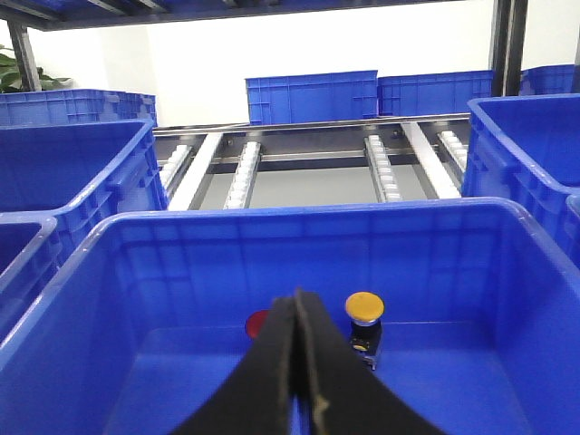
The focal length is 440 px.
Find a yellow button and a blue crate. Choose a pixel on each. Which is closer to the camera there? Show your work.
Yellow button: pixel (365, 307), depth ≈ 44.0 cm
Blue crate: pixel (428, 94), depth ≈ 163.3 cm
Compare the depths: 44.0 < 163.3
Answer: yellow button
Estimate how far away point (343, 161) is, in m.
1.08
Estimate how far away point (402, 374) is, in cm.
45.9
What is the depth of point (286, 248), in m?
0.47
